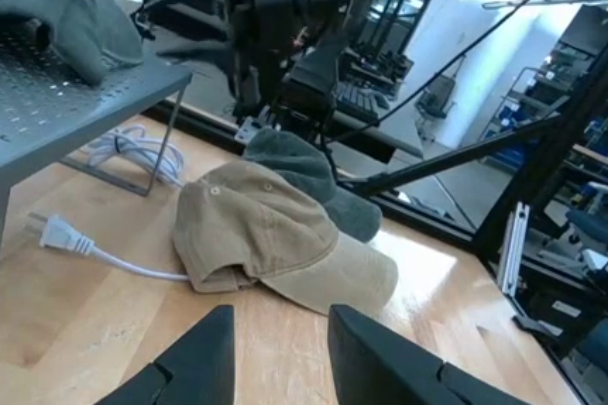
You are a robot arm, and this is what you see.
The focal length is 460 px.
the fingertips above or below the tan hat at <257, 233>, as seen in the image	below
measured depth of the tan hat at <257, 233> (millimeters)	381
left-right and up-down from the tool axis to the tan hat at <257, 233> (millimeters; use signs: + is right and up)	5, -69
